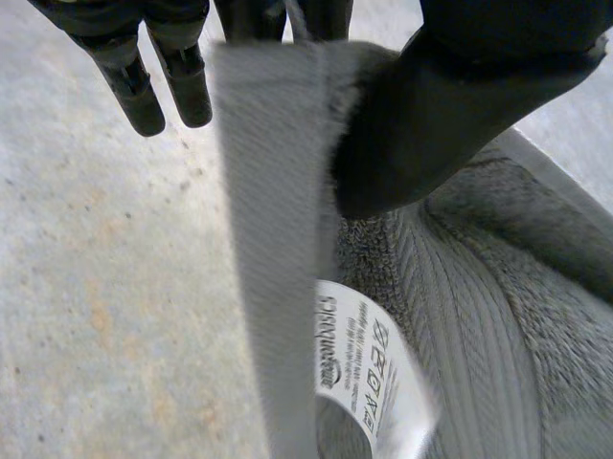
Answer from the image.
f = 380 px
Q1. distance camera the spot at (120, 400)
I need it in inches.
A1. It's roughly 19.9 inches from the lens.

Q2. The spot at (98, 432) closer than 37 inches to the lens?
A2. yes

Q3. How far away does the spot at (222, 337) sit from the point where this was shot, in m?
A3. 0.570 meters, roughly.

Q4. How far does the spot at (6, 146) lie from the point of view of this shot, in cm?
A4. Estimated at 60.9 centimeters.

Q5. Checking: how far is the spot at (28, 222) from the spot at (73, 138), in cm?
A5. 16.6 centimeters

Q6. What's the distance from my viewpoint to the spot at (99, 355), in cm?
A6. Roughly 52.1 centimeters.

